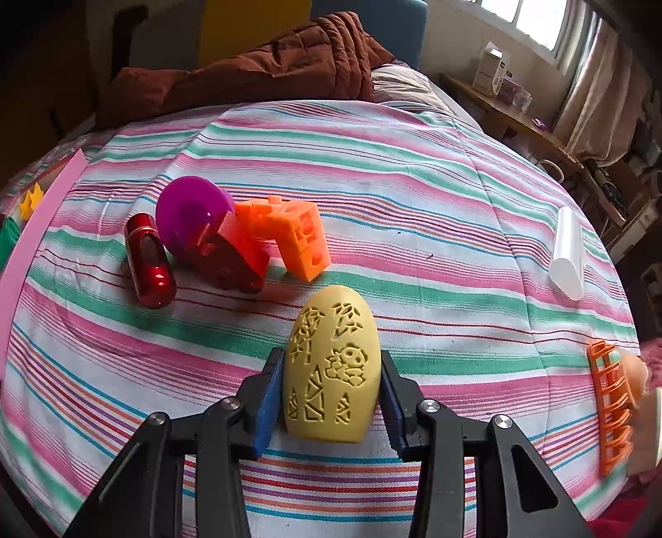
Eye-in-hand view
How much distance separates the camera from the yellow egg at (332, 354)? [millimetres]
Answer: ~97 millimetres
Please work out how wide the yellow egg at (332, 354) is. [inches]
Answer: ~1.6 inches
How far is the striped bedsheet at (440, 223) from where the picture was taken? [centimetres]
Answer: ~18.6 centimetres
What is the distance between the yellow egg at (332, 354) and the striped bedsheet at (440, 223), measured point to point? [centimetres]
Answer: ~14.8 centimetres
